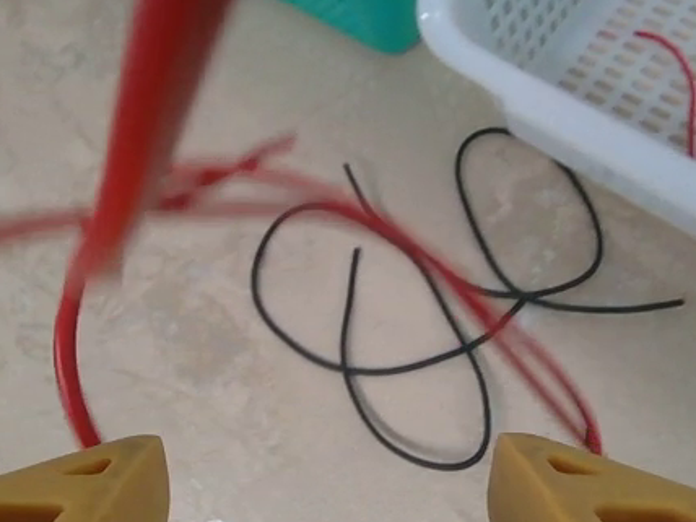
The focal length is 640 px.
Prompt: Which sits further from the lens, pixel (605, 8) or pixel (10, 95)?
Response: Pixel (10, 95).

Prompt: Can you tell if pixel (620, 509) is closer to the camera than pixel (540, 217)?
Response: Yes.

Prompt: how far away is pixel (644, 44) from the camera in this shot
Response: 13.6 inches.

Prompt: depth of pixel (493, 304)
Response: 12.6 inches.

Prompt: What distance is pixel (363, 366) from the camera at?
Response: 12.6 inches.

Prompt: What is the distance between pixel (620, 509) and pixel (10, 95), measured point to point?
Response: 18.0 inches.

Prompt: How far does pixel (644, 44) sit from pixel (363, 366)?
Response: 9.0 inches.

